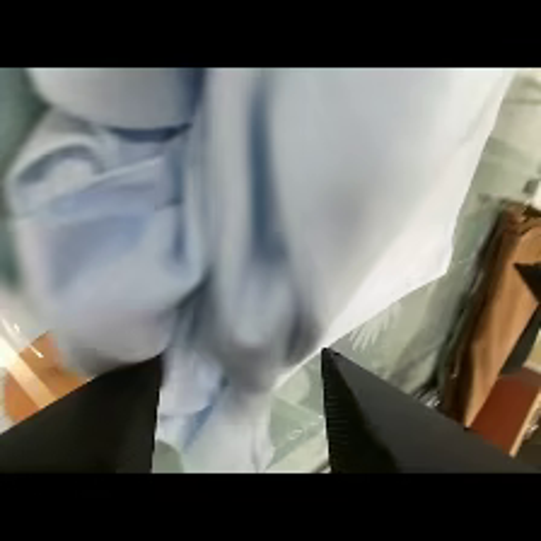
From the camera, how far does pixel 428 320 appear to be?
24.10 inches

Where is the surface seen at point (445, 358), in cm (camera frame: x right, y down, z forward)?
(25.8, 10.5, 77.5)

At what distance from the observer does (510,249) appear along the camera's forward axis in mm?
697

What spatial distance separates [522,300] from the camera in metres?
0.784

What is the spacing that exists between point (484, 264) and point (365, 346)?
1.020 feet

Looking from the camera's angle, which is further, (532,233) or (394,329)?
(532,233)

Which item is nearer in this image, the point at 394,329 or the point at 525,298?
the point at 394,329

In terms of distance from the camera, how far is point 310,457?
467 millimetres

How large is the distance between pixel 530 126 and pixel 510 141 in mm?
56

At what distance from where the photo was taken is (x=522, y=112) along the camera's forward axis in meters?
0.560

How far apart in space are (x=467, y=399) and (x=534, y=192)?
0.957ft

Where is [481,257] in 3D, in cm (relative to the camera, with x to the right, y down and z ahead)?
(27.4, -2.7, 69.1)

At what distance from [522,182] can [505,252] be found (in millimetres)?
86

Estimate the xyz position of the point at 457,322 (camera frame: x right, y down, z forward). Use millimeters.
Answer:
(263, 54, 742)

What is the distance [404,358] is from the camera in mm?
597

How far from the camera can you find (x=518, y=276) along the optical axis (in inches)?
28.91

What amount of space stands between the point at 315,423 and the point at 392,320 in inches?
4.82

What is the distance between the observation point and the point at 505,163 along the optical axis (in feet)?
1.955

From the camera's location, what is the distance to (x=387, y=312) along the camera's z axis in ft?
1.591

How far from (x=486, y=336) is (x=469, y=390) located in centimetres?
8.1
